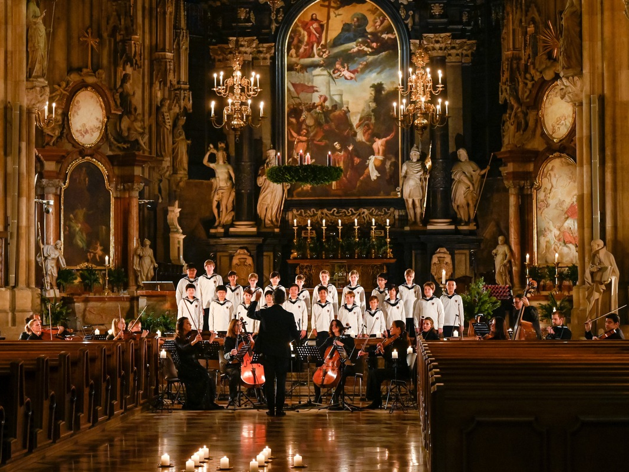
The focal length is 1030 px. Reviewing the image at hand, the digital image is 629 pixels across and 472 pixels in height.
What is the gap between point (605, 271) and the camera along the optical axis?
1584 centimetres

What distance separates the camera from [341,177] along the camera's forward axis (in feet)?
85.5

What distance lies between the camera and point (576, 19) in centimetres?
1852

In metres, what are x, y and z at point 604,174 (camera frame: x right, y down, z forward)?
(4.94, -1.05, 17.50)

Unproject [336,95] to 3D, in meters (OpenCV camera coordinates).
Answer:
(0.62, -4.01, 29.31)

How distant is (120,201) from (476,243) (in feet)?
32.1

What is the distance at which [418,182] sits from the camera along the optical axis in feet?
92.5

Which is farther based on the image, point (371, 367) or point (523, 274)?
point (523, 274)

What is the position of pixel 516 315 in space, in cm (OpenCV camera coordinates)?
(327, 128, 1665)

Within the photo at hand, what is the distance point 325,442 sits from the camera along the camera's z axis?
10515mm

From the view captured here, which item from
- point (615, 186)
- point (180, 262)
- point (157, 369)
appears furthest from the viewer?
point (180, 262)

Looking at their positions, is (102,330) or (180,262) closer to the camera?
(102,330)

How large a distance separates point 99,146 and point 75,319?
4.40m

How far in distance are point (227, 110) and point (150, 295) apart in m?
4.93

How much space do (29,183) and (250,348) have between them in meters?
6.09

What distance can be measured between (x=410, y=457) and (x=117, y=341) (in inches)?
176

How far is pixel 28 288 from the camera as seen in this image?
1725cm

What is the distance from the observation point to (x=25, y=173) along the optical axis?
57.8 feet

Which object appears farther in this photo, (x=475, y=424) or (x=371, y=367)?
(x=371, y=367)

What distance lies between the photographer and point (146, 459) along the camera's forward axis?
9377mm

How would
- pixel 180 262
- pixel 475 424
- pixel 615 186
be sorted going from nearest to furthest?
pixel 475 424 < pixel 615 186 < pixel 180 262

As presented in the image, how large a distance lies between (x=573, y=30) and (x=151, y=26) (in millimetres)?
12101

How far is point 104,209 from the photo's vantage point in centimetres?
2445
